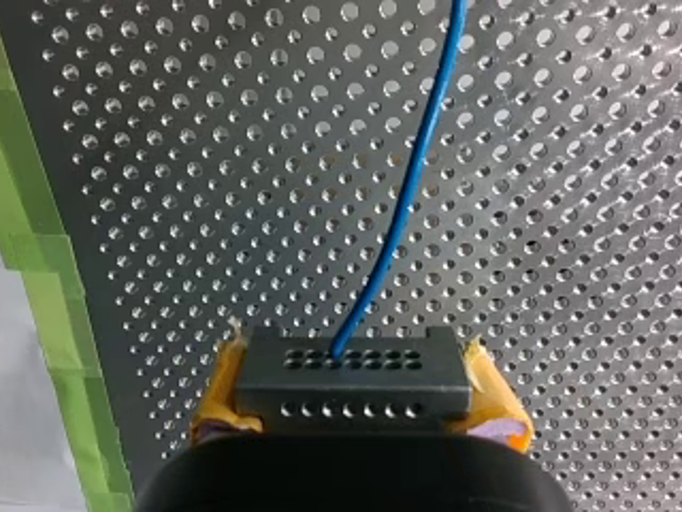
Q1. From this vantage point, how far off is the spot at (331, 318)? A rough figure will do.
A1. Looks like 43 centimeters.

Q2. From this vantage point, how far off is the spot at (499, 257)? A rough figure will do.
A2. Looks like 40 centimeters.

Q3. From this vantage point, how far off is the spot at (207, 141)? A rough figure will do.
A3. Looks like 38 centimeters.

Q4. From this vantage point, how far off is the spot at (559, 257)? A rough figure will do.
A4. Looks like 39 centimeters.

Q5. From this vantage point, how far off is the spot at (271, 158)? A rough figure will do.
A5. Looks like 38 centimeters.

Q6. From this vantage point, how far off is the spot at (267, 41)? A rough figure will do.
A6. Looks like 35 centimeters.

